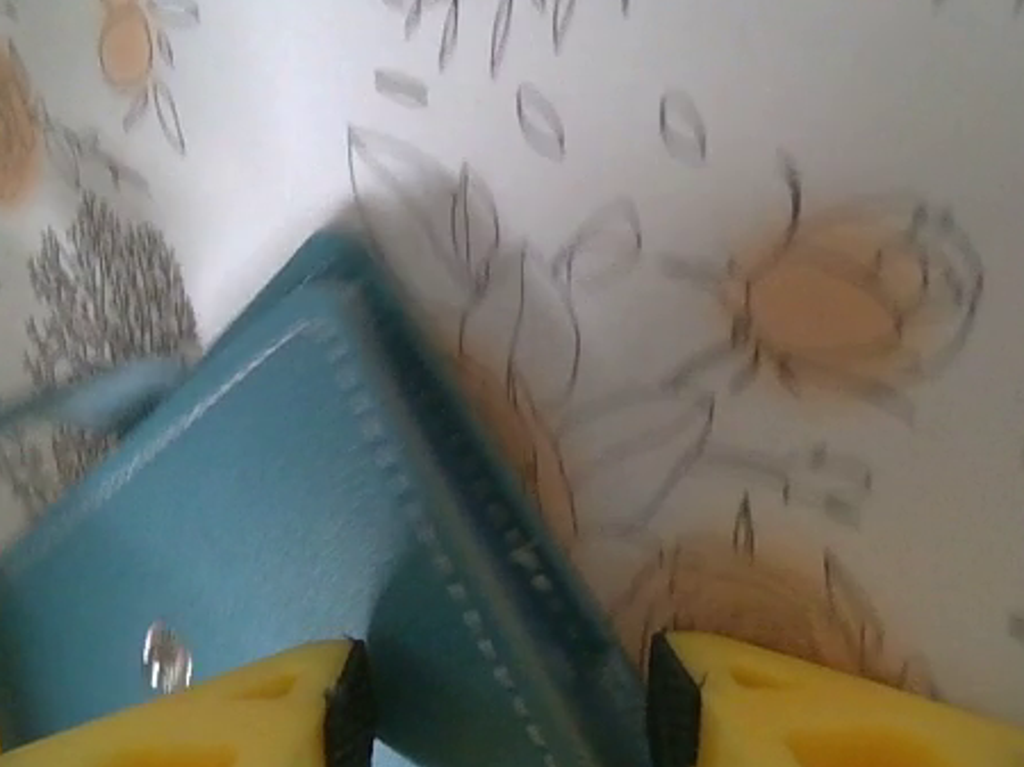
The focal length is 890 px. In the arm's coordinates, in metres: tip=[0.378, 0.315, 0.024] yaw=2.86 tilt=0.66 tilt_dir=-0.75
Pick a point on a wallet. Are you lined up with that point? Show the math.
Wallet: at (315, 488)
Where the gripper would land if lowered vertically: (511, 677)
Gap right in the image ≈ -0.022 m
Gap up in the image ≈ 0.019 m
Image right, in the arm's axes = (cos(yaw), sin(yaw)) = (cos(2.86), sin(2.86)) = (-0.961, 0.278)
Image up, in the arm's axes = (-sin(yaw), cos(yaw)) = (-0.278, -0.961)
Move = gap right × image right + gap up × image up = -0.022 × (-0.961, 0.278) + 0.019 × (-0.278, -0.961) = (0.016, -0.024) m
Target = tip + move = (0.378, 0.315) + (0.016, -0.024) = (0.394, 0.291) m
Distance to move = √(0.016² + (-0.024)²) = 0.029 m
Lined up (within 0.02 m)? 0.029 ≥ 0.02, so no
